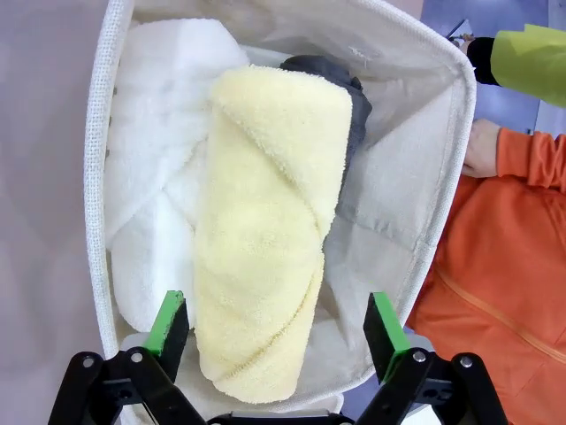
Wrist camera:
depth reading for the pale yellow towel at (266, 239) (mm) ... 157
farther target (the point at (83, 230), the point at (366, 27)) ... point at (83, 230)
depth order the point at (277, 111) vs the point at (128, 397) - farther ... point at (277, 111)
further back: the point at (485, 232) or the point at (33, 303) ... point at (485, 232)
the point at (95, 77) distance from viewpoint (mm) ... 91
